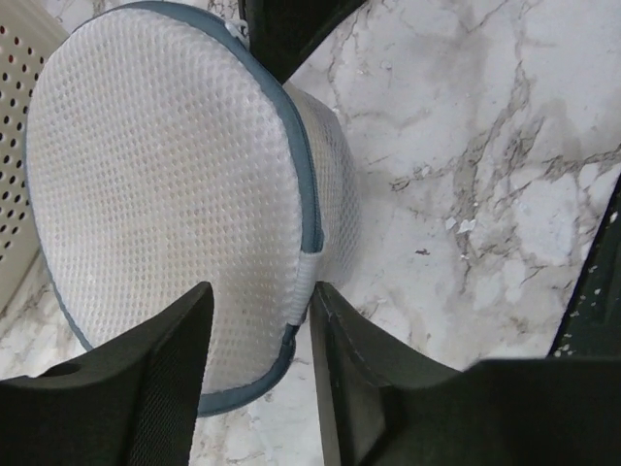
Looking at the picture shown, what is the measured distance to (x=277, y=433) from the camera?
0.886ft

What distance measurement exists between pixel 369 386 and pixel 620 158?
0.294 metres

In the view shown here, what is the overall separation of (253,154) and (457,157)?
19.5cm

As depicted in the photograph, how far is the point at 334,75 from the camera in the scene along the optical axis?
0.297 metres

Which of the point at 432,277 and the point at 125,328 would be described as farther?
the point at 432,277

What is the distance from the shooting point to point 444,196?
28.2 cm

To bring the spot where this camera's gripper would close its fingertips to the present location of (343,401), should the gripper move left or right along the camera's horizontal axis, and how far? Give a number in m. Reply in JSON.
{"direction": "right", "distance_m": 0.024}

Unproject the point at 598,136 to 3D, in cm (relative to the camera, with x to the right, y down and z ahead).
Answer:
(18.4, -6.2, 28.1)

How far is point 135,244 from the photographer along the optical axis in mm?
168

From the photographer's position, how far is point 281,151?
0.404 ft

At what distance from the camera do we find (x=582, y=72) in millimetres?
287

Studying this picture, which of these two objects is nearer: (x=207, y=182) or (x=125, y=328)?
(x=207, y=182)

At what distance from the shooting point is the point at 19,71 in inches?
8.72

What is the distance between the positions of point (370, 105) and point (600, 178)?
0.153 meters

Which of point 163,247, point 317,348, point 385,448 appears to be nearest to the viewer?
point 385,448

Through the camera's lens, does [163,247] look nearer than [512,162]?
Yes

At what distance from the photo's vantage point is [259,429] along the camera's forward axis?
0.889 feet

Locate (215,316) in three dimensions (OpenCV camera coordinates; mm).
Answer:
(-34, 30, 146)

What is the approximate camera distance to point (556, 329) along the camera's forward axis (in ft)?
0.879

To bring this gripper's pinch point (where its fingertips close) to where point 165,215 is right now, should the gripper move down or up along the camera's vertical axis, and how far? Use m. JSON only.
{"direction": "up", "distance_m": 0.027}

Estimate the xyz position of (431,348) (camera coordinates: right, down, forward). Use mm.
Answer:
(76, 73, 271)

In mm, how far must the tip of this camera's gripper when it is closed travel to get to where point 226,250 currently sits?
19

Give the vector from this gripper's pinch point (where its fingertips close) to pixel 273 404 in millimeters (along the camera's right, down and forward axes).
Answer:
(-7, 92, 125)

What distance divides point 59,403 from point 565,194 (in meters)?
0.304

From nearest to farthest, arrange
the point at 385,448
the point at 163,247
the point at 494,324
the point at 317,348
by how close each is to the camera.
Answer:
the point at 385,448
the point at 317,348
the point at 163,247
the point at 494,324

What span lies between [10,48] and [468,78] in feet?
0.908

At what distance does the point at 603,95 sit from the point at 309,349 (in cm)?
25.1
